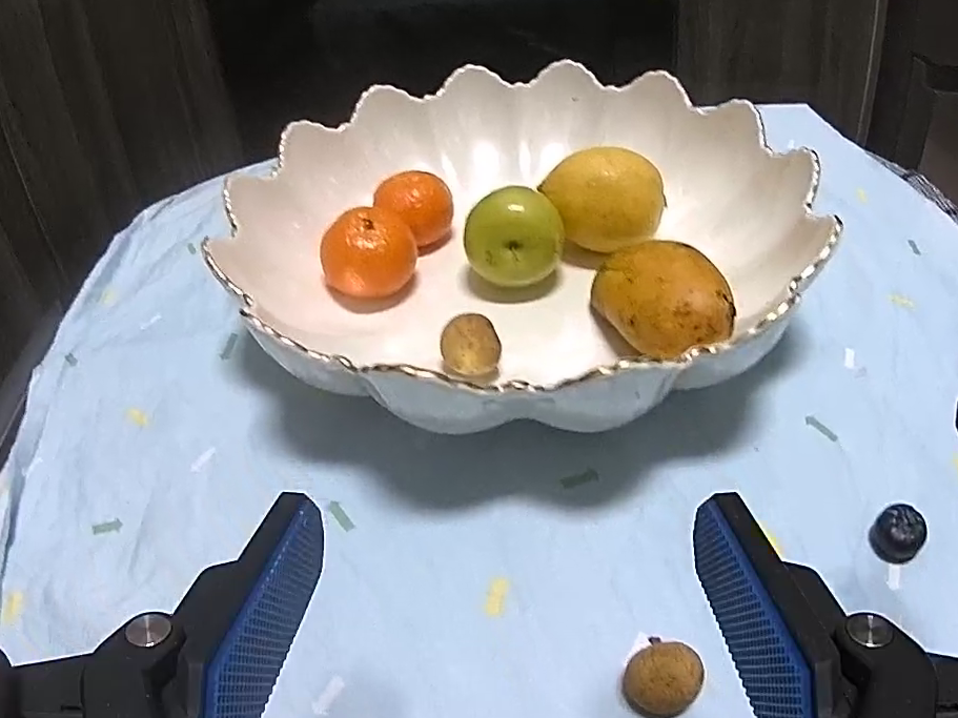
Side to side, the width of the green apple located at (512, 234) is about 2 inches.
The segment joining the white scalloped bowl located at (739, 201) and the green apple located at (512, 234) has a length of 5 inches.
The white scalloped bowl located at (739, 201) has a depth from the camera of 13 inches.
